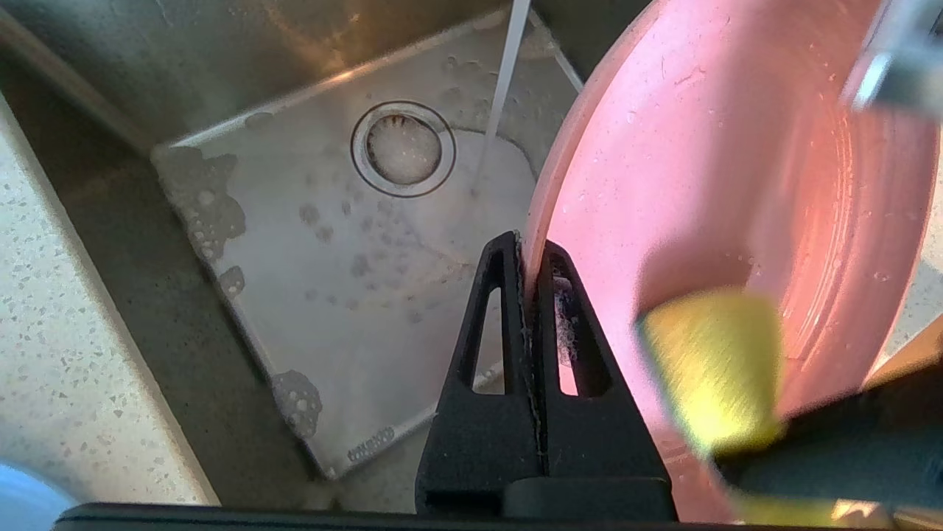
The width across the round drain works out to 0.12 m.
